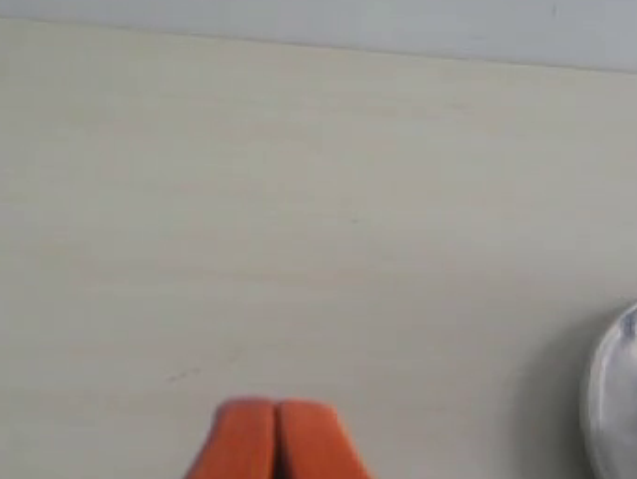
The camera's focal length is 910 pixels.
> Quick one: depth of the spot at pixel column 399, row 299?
43.7 centimeters
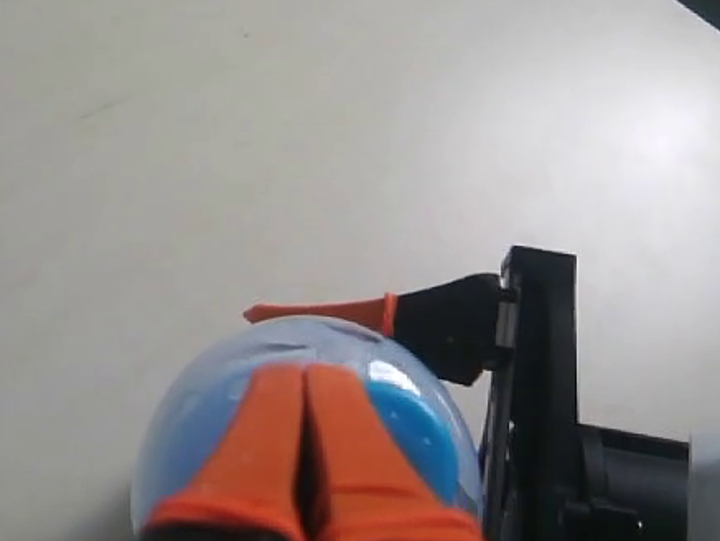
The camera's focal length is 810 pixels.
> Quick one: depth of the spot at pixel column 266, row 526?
7.9 centimeters
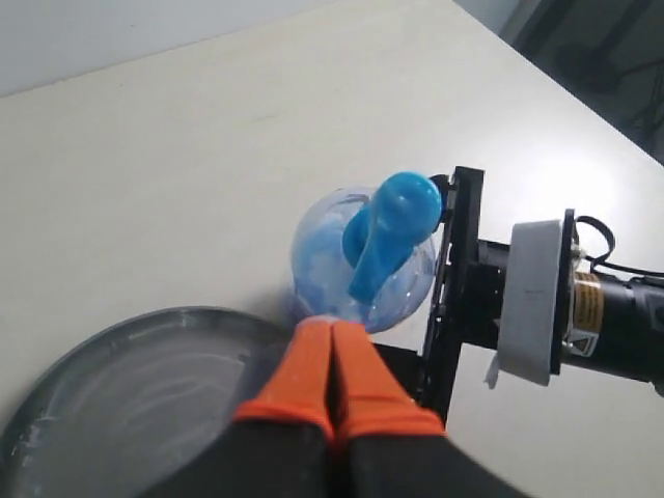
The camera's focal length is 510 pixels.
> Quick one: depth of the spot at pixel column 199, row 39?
62.0 centimeters
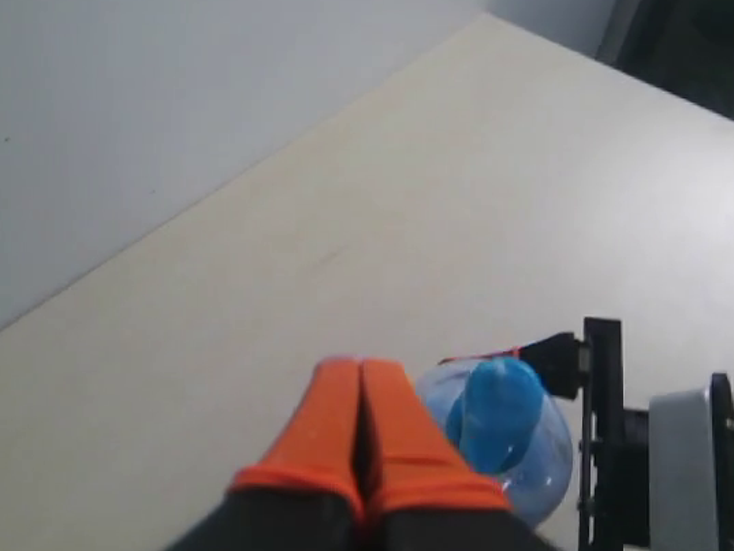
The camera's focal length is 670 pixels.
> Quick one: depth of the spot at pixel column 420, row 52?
80.1 centimeters
